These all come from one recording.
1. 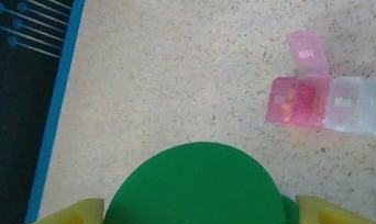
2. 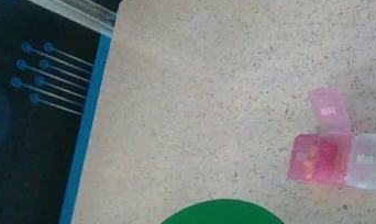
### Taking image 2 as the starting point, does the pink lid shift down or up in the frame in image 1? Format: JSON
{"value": "up"}

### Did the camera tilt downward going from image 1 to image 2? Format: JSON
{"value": "no"}

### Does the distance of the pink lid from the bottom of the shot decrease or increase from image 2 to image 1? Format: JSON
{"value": "increase"}

